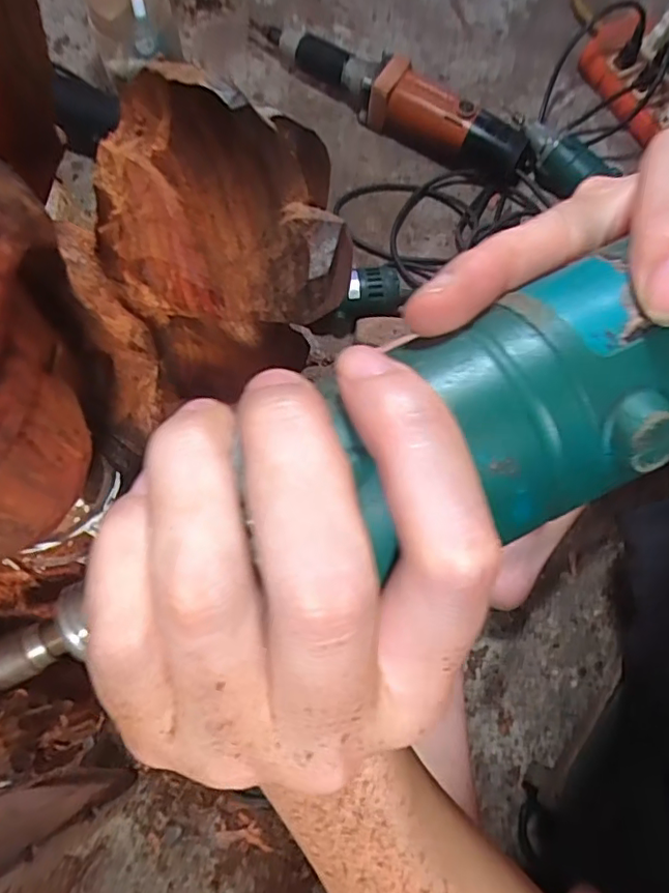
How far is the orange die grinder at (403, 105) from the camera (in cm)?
72.6
